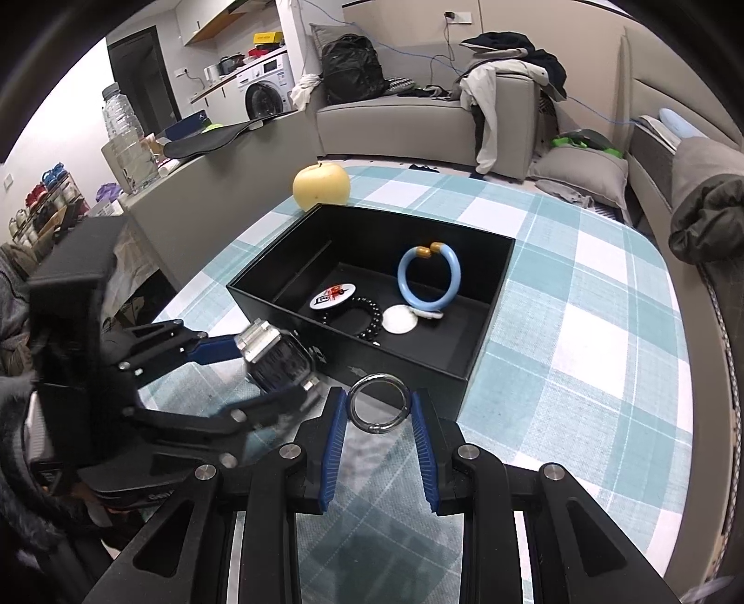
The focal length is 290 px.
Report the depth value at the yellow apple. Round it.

roughly 31 centimeters

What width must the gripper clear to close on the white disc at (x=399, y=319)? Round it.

roughly 3 centimeters

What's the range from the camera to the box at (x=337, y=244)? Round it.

roughly 27 centimeters

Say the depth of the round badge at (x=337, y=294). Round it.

roughly 24 centimeters

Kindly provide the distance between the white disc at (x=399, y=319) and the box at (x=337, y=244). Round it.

roughly 10 centimeters

